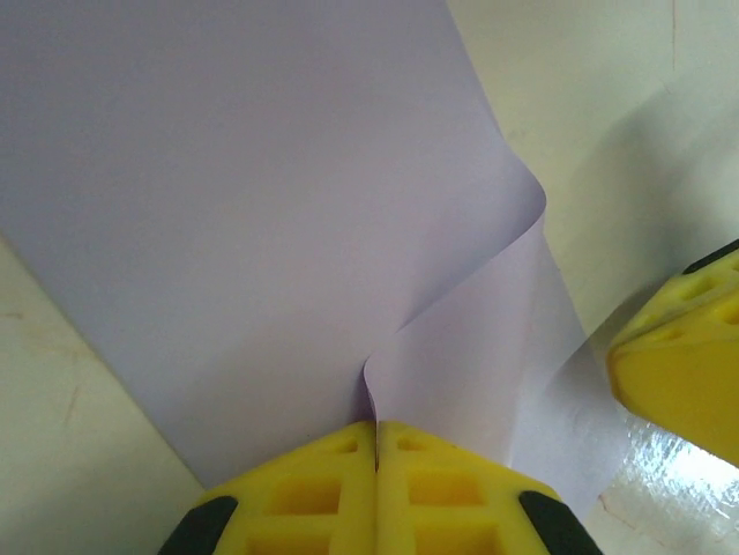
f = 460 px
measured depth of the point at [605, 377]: 14cm.
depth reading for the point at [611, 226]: 14cm.
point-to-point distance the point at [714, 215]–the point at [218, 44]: 18cm.
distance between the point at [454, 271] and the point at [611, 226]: 6cm.
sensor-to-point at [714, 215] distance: 17cm.
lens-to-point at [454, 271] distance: 11cm.
